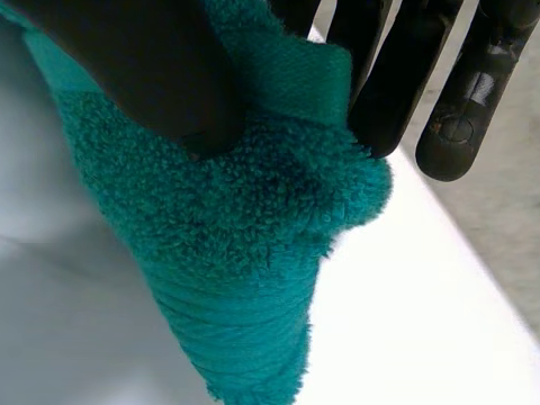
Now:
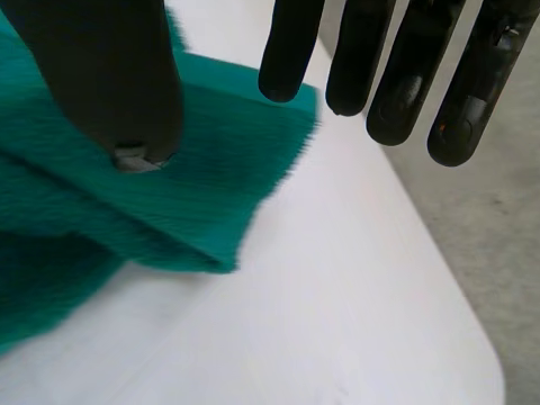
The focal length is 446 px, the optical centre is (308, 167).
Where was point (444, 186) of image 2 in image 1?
[482, 192]
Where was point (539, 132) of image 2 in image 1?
out of view
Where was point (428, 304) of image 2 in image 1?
[478, 320]
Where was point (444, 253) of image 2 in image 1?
[490, 267]
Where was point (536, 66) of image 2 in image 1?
out of view
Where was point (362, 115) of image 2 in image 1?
hidden
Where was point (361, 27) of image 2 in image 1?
moved
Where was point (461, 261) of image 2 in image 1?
[510, 275]
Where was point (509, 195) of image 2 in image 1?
out of view
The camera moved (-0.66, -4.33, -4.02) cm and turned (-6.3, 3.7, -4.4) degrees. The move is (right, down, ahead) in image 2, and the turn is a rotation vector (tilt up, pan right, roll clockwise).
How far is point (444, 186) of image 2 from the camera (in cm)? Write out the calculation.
Match in image 1: (482, 192)
Lens distortion: small
Without the rotation = (482, 192) rotated by (6.3, -3.7, 4.4) degrees = (449, 155)
Parallax in y = 155 - 186 = -31 px
Pixels from centre = 155 - 167 = -12 px
Depth = (focal length * move down - pixels from centre * move ahead) / parallax = (446 * (-4.33) - (-12) * (-4.02)) / (-31) = (-1931.18 - 48.24) / (-31) = -1979.42 / (-31) = 63.9 cm
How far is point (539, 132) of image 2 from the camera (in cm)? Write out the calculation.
Match in image 1: out of view, so can't triangulate
Depth by eye: about 57.4 cm
